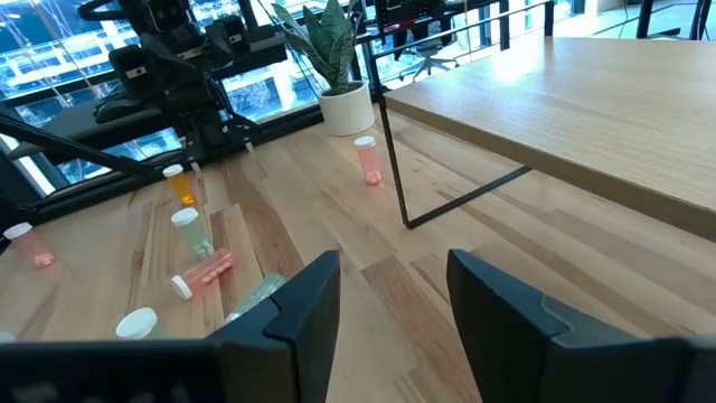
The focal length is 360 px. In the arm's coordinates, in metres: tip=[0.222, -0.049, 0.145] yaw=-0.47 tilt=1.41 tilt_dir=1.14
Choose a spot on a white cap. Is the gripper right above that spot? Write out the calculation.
White cap: pixel (138, 324)
Spot straight below the gripper: below the image
Gap right in the image ≈ -0.203 m
Gap up in the image ≈ 0.098 m
Image right, in the arm's axes = (cos(yaw), sin(yaw)) = (cos(-0.47), sin(-0.47)) = (0.892, -0.453)
Image up, in the arm's axes = (-sin(yaw), cos(yaw)) = (0.453, 0.892)
Move = gap right * image right + gap up * image up = -0.203 * (0.892, -0.453) + 0.098 * (0.453, 0.892) = (-0.137, 0.179) m
Target = tip + move = (0.222, -0.049) + (-0.137, 0.179) = (0.085, 0.130) m
Distance to move = sqrt((-0.137)^2 + 0.179^2) = 0.225 m
Lined up (within 0.02 m)? 0.225 >= 0.02, so no
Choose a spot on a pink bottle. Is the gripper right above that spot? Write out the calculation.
Pink bottle: pixel (364, 143)
Spot straight below the gripper: below the image
Gap right in the image ≈ -0.035 m
Gap up in the image ≈ 0.368 m
Image right, in the arm's axes = (cos(yaw), sin(yaw)) = (cos(-0.47), sin(-0.47)) = (0.892, -0.453)
Image up, in the arm's axes = (-sin(yaw), cos(yaw)) = (0.453, 0.892)
Move = gap right * image right + gap up * image up = -0.035 * (0.892, -0.453) + 0.368 * (0.453, 0.892) = (0.135, 0.344) m
Target = tip + move = (0.222, -0.049) + (0.135, 0.344) = (0.357, 0.295) m
Distance to move = sqrt(0.135^2 + 0.344^2) = 0.370 m
Lined up (within 0.02 m)? 0.370 >= 0.02, so no
